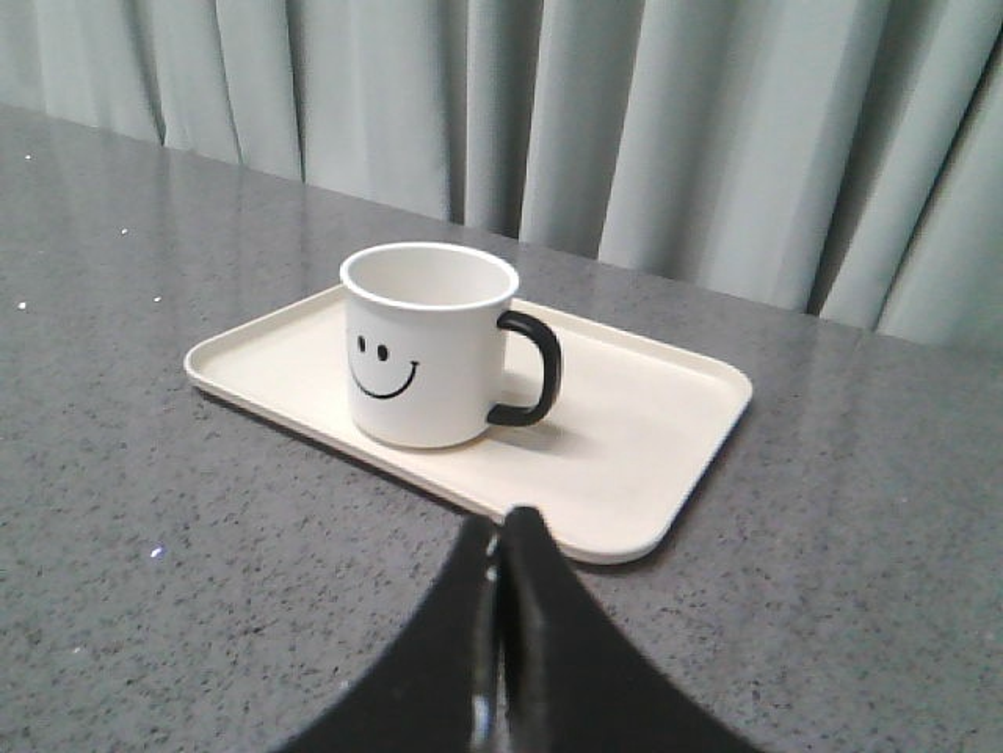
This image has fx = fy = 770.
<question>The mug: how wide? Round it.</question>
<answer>Approx. 11 cm.</answer>
